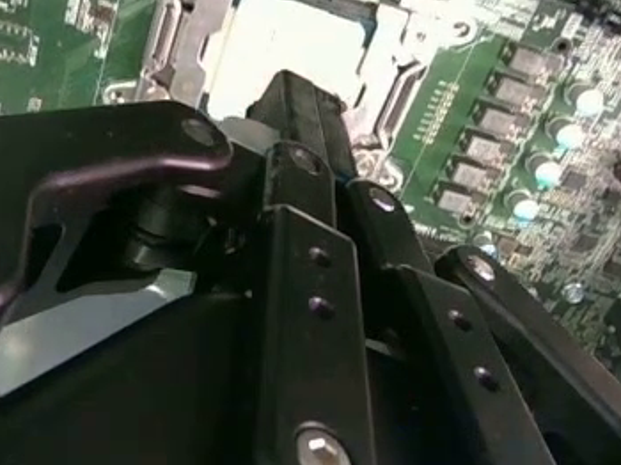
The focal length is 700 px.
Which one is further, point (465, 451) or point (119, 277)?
point (119, 277)

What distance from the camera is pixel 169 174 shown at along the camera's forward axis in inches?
3.95

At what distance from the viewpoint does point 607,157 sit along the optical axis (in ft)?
0.795

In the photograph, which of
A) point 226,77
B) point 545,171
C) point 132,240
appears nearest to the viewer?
point 132,240

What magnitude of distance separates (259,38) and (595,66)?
106mm

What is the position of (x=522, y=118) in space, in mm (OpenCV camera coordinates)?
(69, -38, 232)

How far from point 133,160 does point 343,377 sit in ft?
0.137

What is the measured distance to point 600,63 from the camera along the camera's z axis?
22.3 cm

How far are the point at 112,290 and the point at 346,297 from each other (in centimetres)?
4.0

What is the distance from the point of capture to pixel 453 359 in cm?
8.9

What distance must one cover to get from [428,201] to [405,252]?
0.138 meters

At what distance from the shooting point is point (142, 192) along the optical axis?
3.98 inches

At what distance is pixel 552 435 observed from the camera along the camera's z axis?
106mm

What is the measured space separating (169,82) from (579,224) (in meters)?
0.151

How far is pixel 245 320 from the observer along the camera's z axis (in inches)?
3.35

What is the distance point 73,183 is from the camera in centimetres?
8.6

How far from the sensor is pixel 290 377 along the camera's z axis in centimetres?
7.2

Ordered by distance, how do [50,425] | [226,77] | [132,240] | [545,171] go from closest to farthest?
[50,425] < [132,240] < [226,77] < [545,171]

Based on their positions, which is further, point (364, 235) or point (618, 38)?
point (618, 38)

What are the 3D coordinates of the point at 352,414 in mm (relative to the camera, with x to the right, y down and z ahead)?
(4, 18, 72)

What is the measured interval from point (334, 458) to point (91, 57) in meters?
0.181

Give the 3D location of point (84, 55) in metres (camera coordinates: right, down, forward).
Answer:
(-0.072, -0.056, 0.214)

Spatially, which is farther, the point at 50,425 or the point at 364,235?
the point at 364,235
